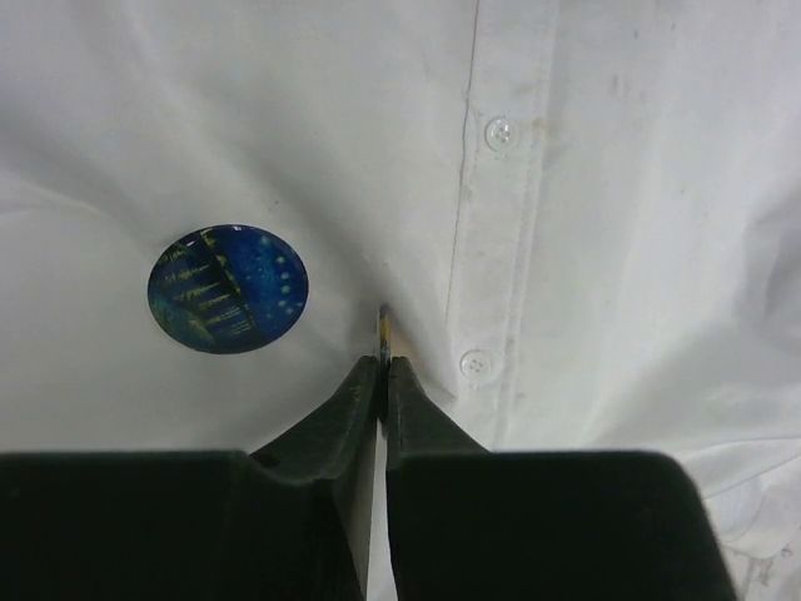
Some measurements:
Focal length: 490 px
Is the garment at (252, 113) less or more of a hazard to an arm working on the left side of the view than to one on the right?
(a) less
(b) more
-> b
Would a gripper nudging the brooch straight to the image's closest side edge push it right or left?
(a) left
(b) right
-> a
